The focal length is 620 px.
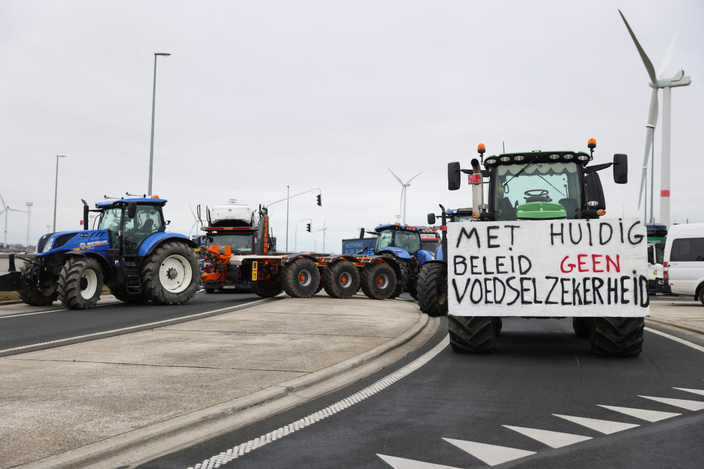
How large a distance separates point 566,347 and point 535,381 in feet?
9.87

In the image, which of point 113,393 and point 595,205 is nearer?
point 113,393

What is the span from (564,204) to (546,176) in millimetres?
515

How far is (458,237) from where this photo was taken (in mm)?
8070

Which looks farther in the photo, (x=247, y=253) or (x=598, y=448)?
(x=247, y=253)

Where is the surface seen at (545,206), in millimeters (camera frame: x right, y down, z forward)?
(2756, -400, 8898)

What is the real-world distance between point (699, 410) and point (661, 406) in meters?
0.30

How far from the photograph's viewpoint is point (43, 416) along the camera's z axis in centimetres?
488

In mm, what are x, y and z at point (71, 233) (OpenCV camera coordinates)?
(-7105, -28, 15797)

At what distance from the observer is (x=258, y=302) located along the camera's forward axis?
1770 cm

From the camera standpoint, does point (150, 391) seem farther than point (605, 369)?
No

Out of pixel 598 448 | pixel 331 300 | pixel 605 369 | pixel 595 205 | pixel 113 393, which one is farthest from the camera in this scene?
pixel 331 300

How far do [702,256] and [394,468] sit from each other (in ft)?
58.4

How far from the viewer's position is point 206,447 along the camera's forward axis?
4332mm

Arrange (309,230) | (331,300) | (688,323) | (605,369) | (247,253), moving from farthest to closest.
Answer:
(309,230), (247,253), (331,300), (688,323), (605,369)

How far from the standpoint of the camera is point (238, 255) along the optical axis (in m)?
21.5

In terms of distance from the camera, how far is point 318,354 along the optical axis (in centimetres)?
802

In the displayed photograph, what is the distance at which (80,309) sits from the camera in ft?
49.2

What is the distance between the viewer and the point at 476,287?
793 centimetres

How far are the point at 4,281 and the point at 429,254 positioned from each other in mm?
13388

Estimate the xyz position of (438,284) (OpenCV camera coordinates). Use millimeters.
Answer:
(1748, 1017, 12680)

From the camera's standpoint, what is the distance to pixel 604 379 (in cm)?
683

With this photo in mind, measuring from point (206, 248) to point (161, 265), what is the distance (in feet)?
11.7
